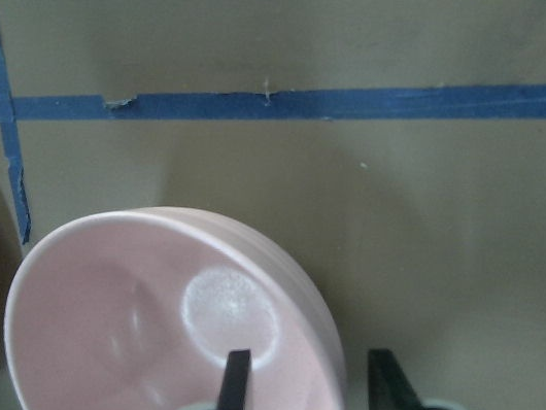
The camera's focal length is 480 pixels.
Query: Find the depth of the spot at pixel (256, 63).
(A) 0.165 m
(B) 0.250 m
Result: (A) 0.165 m
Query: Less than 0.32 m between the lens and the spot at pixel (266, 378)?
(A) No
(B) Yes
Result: (B) Yes
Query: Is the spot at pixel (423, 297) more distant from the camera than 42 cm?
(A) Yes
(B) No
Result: (B) No
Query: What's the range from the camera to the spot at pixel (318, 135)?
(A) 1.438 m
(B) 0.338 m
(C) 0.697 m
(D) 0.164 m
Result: (D) 0.164 m
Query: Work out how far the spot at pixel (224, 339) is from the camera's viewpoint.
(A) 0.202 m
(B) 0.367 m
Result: (A) 0.202 m
